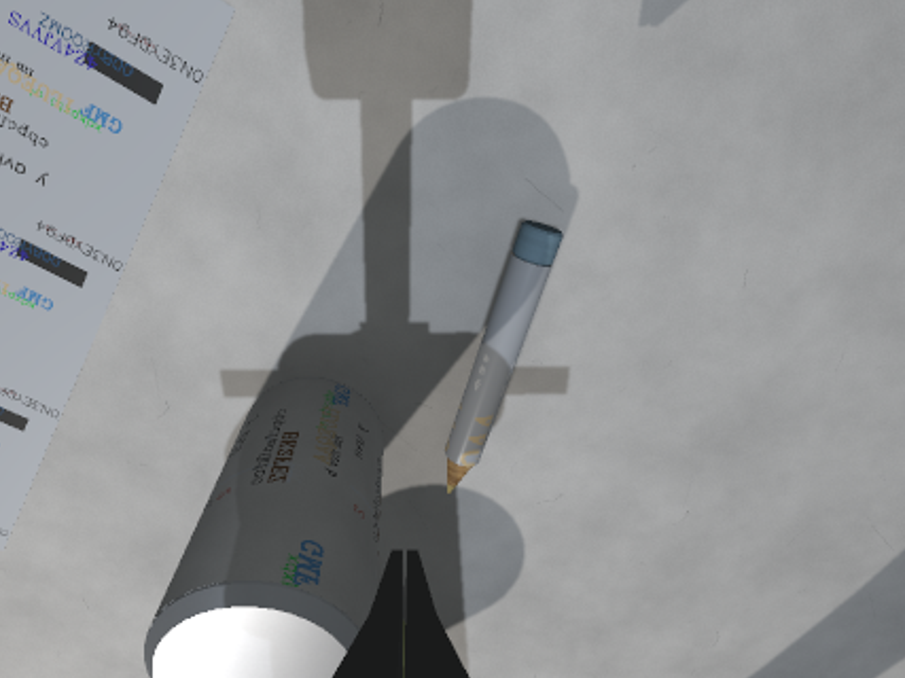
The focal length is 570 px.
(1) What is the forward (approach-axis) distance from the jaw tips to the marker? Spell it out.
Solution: Four inches
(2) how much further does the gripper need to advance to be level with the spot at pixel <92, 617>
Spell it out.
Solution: Five inches
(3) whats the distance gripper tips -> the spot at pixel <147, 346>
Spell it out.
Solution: Seven inches
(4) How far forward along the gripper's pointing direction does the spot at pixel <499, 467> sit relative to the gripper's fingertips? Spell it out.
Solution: Five inches
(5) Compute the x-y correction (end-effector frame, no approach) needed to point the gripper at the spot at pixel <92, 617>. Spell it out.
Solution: Left seven inches and down seven inches
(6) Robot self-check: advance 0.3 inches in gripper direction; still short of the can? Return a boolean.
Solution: True
